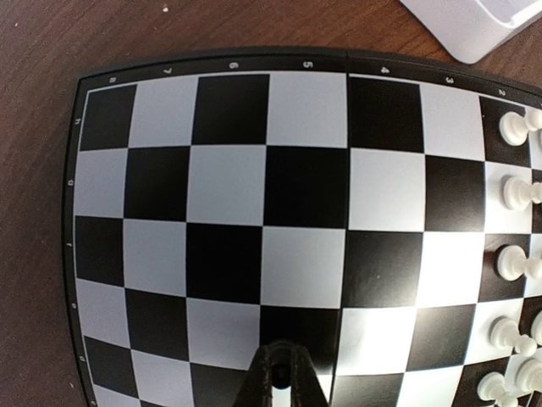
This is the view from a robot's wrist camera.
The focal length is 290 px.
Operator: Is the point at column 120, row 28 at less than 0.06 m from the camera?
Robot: No
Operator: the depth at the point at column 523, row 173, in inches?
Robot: Around 3.9 in
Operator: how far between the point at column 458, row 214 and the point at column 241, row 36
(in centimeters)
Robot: Around 13.3 cm
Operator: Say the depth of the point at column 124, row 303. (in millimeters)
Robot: Around 115 mm
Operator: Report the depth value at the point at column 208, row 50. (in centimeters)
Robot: Around 11.4 cm
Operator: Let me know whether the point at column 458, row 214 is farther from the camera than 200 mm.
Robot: No
